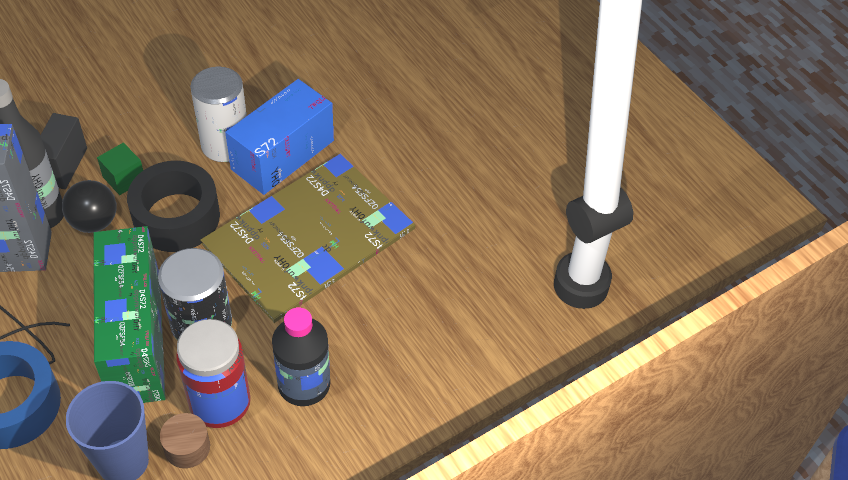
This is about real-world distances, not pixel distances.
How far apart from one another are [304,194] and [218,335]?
0.326 meters

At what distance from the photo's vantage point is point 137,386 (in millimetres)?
1328

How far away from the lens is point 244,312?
1.439m

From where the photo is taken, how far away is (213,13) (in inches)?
68.89

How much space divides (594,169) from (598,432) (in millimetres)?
298

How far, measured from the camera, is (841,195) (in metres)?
2.461

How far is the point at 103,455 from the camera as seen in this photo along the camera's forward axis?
121.8 cm

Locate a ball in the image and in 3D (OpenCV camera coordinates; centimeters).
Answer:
(89, 206), at (-41.5, -4.2, 145.3)

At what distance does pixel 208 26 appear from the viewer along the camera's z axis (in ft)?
5.686

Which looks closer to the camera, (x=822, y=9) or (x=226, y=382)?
(x=226, y=382)

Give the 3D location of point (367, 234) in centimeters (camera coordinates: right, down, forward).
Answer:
(-7.3, -0.7, 150.5)

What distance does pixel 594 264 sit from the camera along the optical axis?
1404 mm

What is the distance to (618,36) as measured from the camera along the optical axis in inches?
45.21

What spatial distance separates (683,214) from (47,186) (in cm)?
81.8

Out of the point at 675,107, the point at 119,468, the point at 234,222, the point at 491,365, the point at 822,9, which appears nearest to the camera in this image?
the point at 119,468

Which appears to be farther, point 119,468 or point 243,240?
point 243,240

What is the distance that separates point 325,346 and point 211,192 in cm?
30.4

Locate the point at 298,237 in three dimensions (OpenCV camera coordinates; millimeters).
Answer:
(-160, -3, 1498)
